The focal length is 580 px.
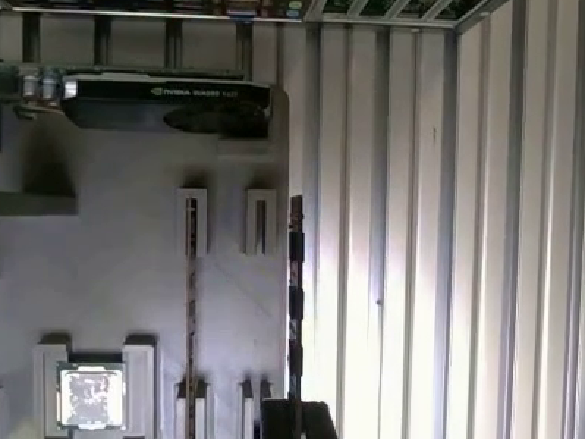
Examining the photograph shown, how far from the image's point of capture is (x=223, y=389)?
1.060ft

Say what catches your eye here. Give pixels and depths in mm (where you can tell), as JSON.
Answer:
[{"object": "ram", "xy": [293, 300]}, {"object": "tray", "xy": [115, 279], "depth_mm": 313}, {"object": "upright graphics card", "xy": [159, 102], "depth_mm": 245}]

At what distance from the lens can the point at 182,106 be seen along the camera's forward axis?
24.9 centimetres

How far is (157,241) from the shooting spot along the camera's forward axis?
316mm

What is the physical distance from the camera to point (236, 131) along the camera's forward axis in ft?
0.961

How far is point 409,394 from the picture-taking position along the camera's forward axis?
343 mm

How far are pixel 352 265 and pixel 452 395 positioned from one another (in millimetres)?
100

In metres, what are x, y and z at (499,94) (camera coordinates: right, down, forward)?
(0.119, -0.072, 0.344)

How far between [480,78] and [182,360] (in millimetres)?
234

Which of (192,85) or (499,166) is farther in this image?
(499,166)

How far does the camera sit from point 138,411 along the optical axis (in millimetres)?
309

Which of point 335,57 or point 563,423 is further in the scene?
point 563,423

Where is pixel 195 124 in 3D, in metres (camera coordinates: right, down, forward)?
(-0.047, -0.046, 0.281)

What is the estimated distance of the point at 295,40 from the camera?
0.327m

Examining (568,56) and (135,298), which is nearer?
(135,298)

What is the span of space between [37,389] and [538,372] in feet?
0.951

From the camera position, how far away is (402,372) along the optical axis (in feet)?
1.122

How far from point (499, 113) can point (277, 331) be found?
7.04 inches
